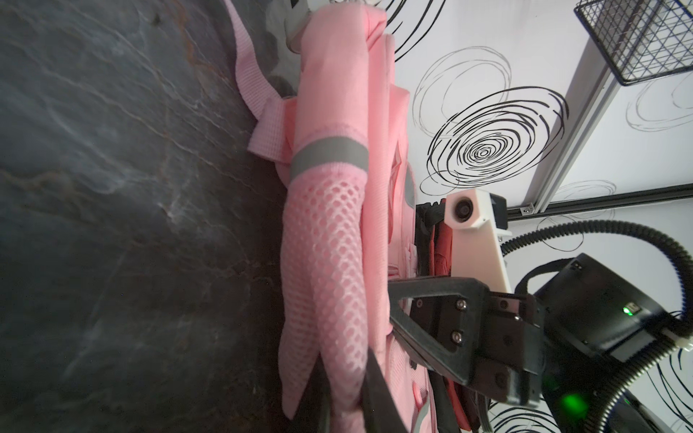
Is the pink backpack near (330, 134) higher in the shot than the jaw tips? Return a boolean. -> True
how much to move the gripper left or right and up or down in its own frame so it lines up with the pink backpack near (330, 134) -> 0.5 cm to the left; 7.5 cm up
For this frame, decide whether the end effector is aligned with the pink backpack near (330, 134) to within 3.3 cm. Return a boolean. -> False
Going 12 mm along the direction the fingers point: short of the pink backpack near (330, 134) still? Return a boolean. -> True
